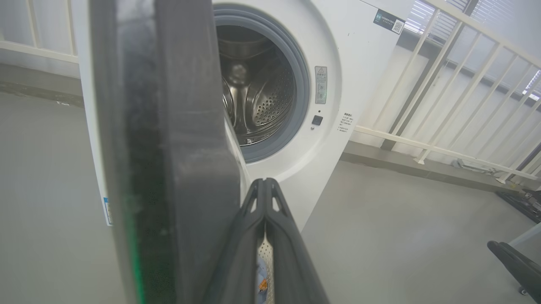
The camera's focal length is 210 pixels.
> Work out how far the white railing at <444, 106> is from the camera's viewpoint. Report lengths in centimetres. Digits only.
131.1
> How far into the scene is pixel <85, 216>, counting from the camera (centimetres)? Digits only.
58.0
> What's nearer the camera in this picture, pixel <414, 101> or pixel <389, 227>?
pixel <389, 227>
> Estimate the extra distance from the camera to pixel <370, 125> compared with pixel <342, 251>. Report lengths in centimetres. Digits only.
70.0
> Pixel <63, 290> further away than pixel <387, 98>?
No.
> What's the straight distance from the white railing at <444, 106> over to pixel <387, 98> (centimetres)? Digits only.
36.2
